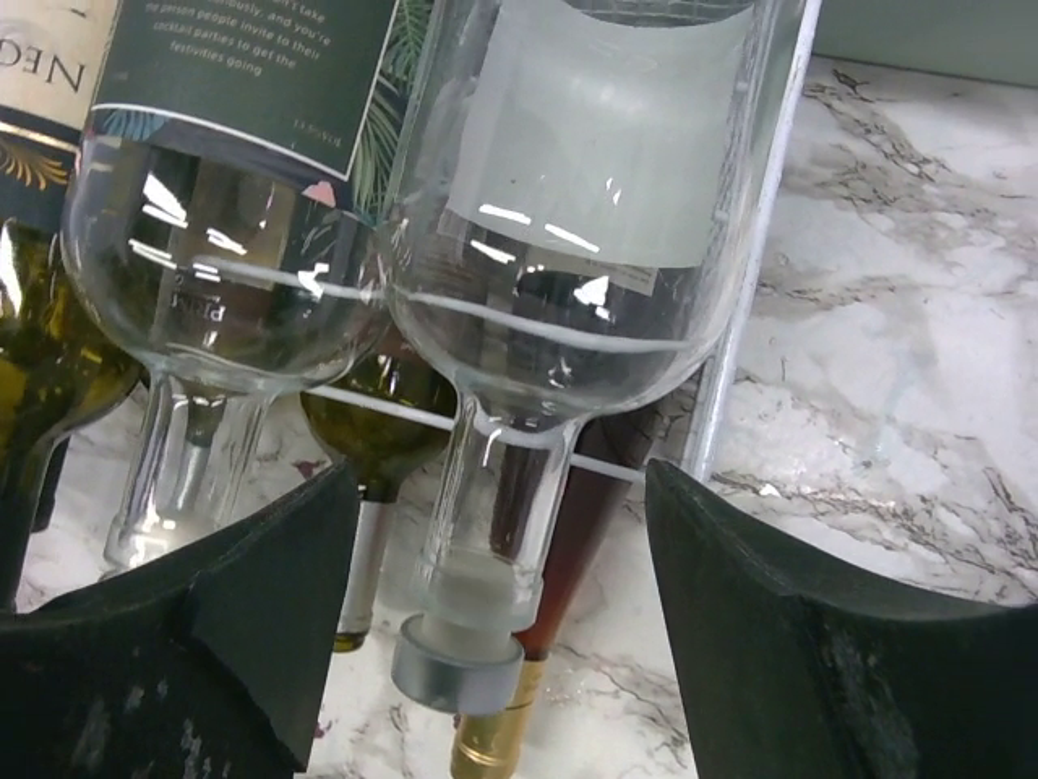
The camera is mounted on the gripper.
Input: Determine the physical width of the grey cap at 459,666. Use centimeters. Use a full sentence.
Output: To fit around the grey cap at 459,666, the fingers should spread 1.9 cm.
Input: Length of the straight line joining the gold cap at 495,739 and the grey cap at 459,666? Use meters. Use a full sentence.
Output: The distance from the gold cap at 495,739 to the grey cap at 459,666 is 0.142 m.
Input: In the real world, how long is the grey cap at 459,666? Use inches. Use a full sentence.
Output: Taking its longest dimension, the grey cap at 459,666 measures about 1.2 in.
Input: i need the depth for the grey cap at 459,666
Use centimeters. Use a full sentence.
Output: From where the picture was taken, the grey cap at 459,666 is about 15.1 cm away.
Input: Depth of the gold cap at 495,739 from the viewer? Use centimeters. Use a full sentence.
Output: From where the picture was taken, the gold cap at 495,739 is about 26.8 cm away.
